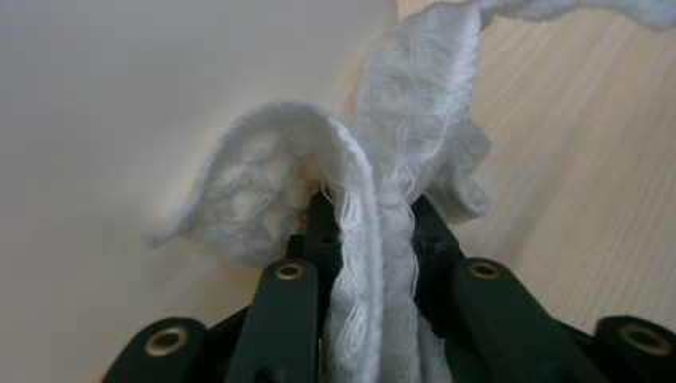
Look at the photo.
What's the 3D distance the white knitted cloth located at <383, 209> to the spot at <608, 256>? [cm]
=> roughly 10.0 cm
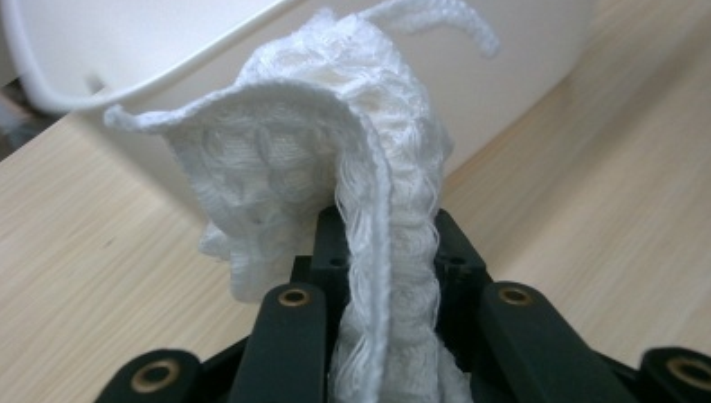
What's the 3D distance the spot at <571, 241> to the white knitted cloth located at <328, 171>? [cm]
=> roughly 16.1 cm
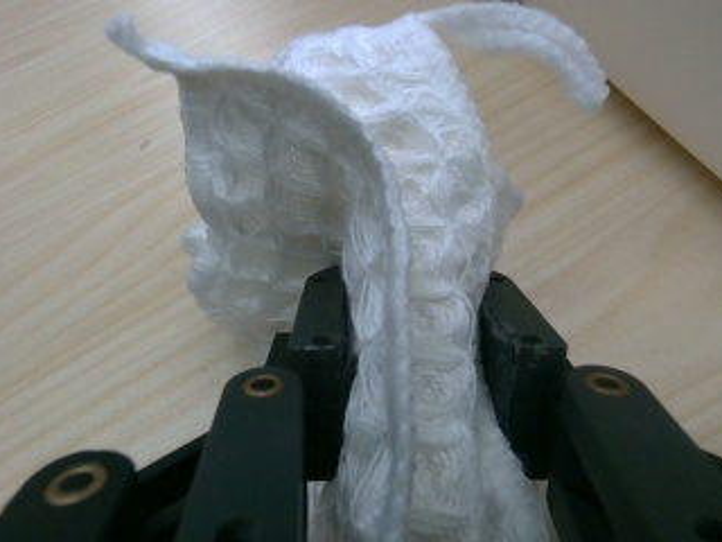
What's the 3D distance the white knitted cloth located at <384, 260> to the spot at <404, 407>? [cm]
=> roughly 2.3 cm
